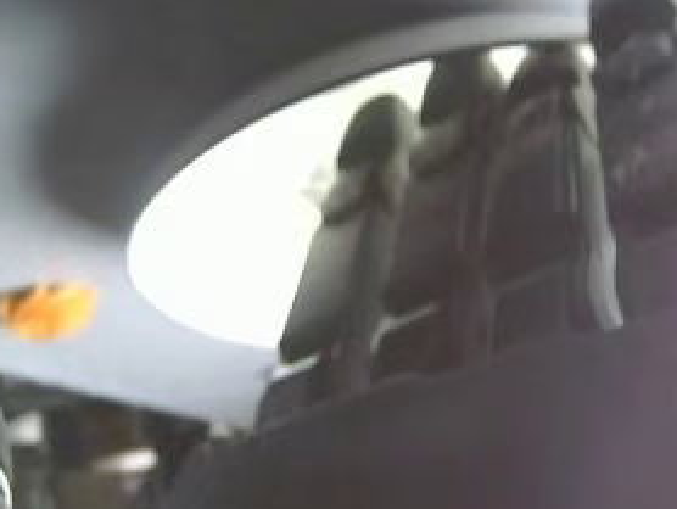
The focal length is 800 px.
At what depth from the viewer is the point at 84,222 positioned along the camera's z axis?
28.7 centimetres

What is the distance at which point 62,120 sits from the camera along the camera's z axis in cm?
21.7

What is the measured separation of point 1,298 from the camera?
34.4 centimetres

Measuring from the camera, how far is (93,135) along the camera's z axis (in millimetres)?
229

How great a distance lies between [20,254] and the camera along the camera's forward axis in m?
0.302

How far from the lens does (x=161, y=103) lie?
0.219 metres

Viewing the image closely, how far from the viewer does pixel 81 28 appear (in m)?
0.182

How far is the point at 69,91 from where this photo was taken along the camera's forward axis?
206 millimetres

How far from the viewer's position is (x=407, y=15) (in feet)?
0.659
